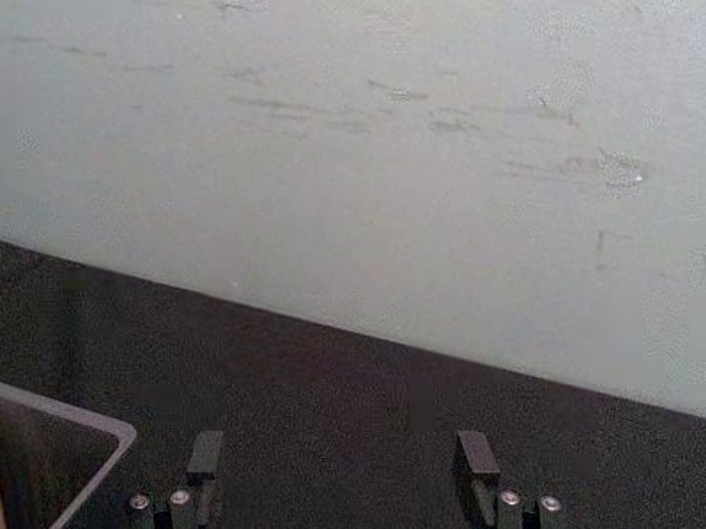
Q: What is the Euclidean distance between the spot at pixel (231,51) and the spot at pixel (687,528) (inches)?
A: 15.5
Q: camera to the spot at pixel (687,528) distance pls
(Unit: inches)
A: 12.2
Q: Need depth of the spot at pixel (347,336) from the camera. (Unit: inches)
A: 16.8
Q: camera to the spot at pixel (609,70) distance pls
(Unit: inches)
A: 13.4
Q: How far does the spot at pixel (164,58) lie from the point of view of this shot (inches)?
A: 15.7
